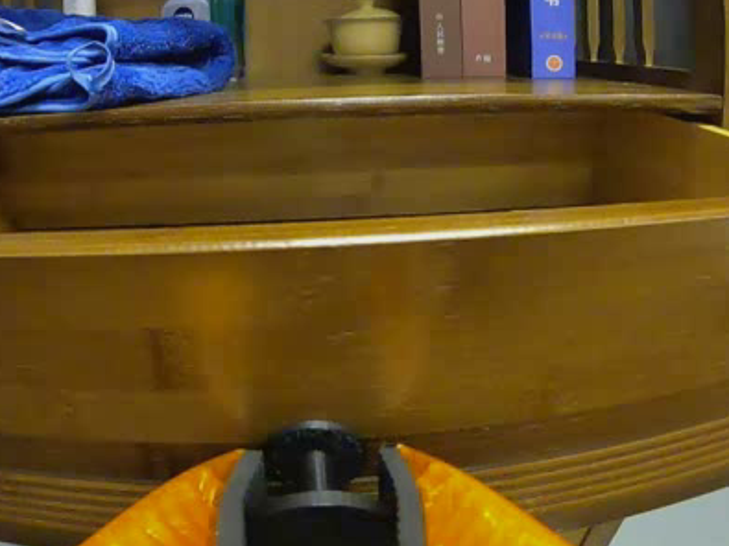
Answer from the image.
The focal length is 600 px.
The surface at x=508, y=386 is it farther from camera than the countertop at x=312, y=98?

No

How far apart are the surface at x=488, y=308 and the drawer at x=312, y=331 in real space, point to point (mm)? Digits only.

41

I'm trying to tell which is farther from the camera, the surface at x=680, y=458 or the surface at x=726, y=288.

surface at x=680, y=458

Depth to the dark knob at x=314, y=463, please. In mm, please. Digits only.

139

Is the drawer at x=312, y=331 nearer than 300 mm to the camera or not?

Yes

Could you tell me how far apart the dark knob at x=314, y=463 and the countertop at x=312, y=98 really are (mm)? Digits only.

227

